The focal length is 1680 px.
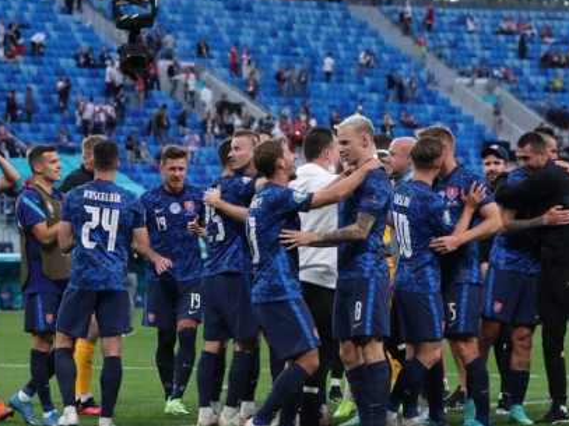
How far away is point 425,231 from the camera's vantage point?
38.6ft

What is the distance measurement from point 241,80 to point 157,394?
113 ft

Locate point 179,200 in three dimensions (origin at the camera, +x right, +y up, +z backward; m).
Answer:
(-0.88, 0.11, -14.14)

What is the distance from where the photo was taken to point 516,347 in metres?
12.9

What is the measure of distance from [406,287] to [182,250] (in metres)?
3.04

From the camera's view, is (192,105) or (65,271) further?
(192,105)

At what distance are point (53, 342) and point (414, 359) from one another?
3.63m

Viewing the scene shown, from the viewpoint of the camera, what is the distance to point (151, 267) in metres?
14.2

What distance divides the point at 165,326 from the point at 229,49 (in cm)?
3817

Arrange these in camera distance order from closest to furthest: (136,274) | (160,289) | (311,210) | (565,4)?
(311,210)
(160,289)
(136,274)
(565,4)

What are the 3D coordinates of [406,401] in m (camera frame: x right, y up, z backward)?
(0.87, -1.35, -12.05)

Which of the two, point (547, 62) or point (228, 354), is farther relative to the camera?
point (547, 62)

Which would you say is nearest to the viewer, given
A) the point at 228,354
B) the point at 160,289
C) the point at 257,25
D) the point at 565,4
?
the point at 160,289

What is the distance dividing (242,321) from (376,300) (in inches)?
58.1

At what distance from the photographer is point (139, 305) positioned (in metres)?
33.1

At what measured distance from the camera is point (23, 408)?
44.0 feet

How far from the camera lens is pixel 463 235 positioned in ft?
38.5

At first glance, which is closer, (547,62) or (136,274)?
(136,274)

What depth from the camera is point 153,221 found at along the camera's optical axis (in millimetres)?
14203

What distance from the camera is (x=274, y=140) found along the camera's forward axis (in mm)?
11452

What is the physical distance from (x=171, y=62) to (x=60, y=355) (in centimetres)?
3613

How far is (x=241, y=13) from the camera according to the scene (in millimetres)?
55569

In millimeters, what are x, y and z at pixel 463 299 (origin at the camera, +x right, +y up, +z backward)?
(1285, -623, -12069)
